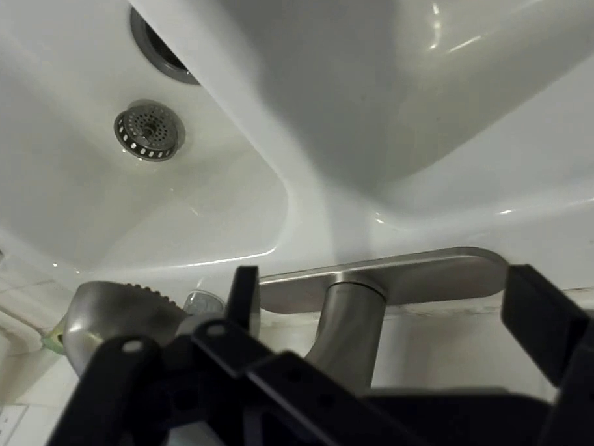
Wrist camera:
Prompt: Tell me how far it is between pixel <125, 129> and pixel <419, 79>.
(A) 8.2in
(B) 14.9in
Response: B

Prompt: Find which of pixel <419, 79> and pixel <125, 129> lies farther from the camera.
(A) pixel <125, 129>
(B) pixel <419, 79>
Response: A

Prompt: Please tell me whether pixel <586, 320> or pixel <445, 92> is farther from the camera.
(A) pixel <586, 320>
(B) pixel <445, 92>
Response: B

Prompt: What is the depth value of pixel <440, 239>?
(A) 30.5in
(B) 14.4in
(C) 64.6in
Response: B

Prompt: depth from camera for pixel <263, 151>
(A) 31.3in
(B) 14.9in
(C) 7.1in
(D) 65.6in
Response: B

Prompt: What's the depth of pixel <514, 110> in this frame?
(A) 8.6in
(B) 25.6in
(C) 5.0in
(D) 14.9in
Response: D

Prompt: how far is it pixel <440, 239> to pixel <586, 320>
(A) 5.2in
(B) 9.5in
Response: B

Prompt: How far do you reckon pixel <445, 92> is from pixel <263, 151>?
(A) 7.1in
(B) 5.0in
(C) 3.5in
Response: A

